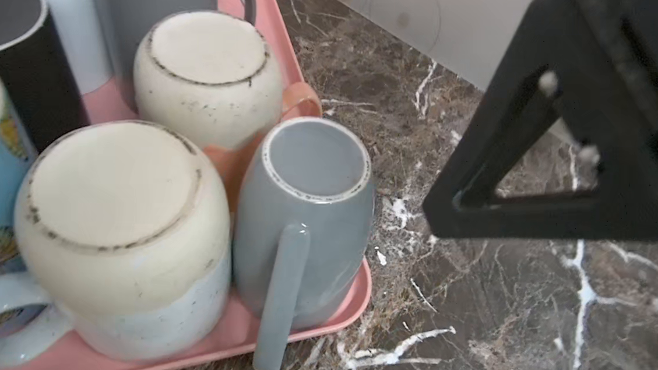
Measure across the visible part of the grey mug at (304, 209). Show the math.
Physical span ≈ 10.2 cm
Edges: (290, 332), (316, 118)
Span in the image = √((316 - 290)² + (332 - 118)²) = 216 px
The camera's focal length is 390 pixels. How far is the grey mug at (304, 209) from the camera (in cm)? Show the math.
Depth = focal length × physical span / span in the image = 390 × 10.2 / 216 = 18.4 cm
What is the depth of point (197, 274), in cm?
17.4
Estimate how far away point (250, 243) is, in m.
0.197
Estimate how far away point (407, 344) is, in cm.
25.8
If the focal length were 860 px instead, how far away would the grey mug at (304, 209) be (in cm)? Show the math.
Depth = focal length × physical span / span in the image = 860 × 10.2 / 216 = 40.6 cm
